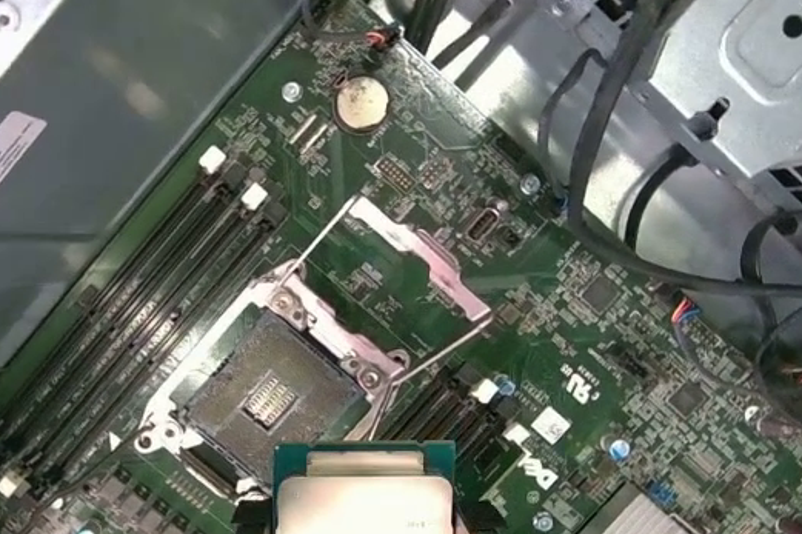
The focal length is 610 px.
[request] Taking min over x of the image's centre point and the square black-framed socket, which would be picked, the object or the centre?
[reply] The object.
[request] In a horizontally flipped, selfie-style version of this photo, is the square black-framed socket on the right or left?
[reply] Right.
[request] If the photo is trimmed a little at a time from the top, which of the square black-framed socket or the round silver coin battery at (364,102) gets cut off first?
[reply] The round silver coin battery.
